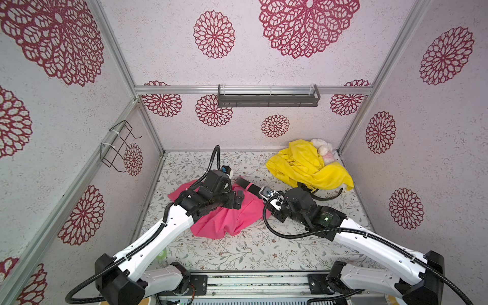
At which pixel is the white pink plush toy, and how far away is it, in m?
(324, 148), 1.025 m
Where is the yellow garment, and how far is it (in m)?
(301, 163), 1.010 m
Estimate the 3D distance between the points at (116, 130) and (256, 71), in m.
0.672
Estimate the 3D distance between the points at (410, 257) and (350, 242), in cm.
11.7
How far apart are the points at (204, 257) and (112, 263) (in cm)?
48.4
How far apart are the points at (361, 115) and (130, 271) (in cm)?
121.0
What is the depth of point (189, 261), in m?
0.815
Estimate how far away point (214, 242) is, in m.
0.865
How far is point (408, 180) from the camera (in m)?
0.782
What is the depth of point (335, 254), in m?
0.832
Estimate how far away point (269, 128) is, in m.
1.162
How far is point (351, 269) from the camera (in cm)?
62.7
